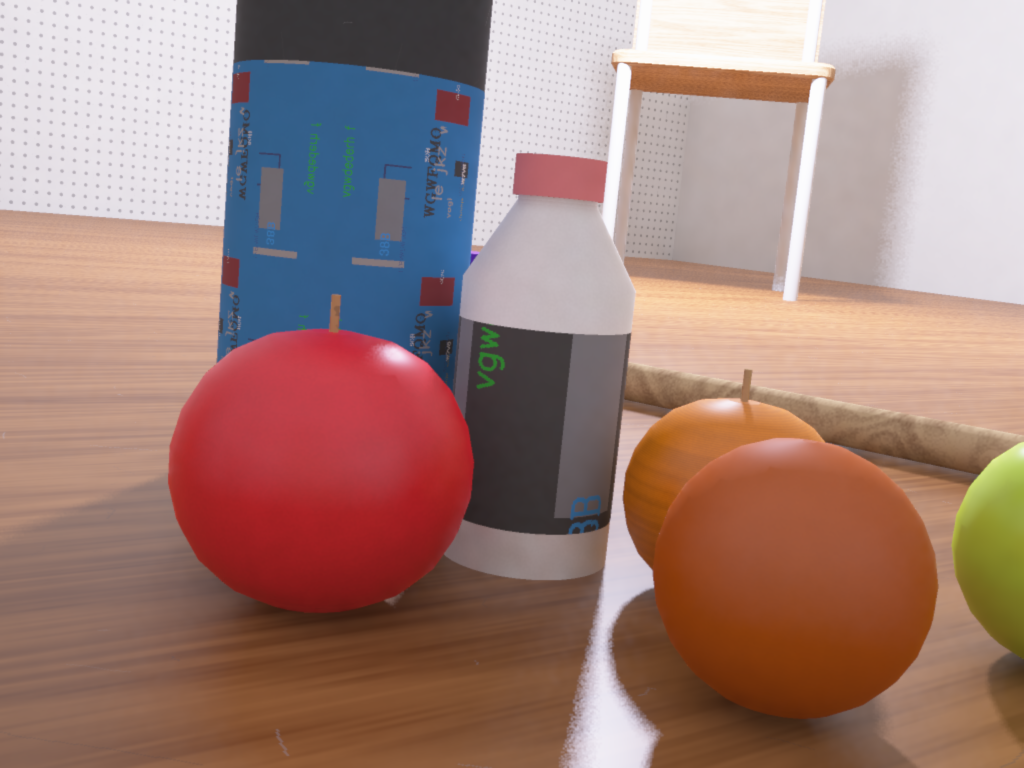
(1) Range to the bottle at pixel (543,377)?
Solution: 34 cm
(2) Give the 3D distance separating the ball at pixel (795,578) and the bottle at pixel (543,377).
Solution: 12 cm
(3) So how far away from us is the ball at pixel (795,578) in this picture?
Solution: 23 cm
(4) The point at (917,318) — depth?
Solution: 198 cm
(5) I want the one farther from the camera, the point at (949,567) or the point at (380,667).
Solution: the point at (949,567)
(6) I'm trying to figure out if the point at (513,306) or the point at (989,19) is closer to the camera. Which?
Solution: the point at (513,306)
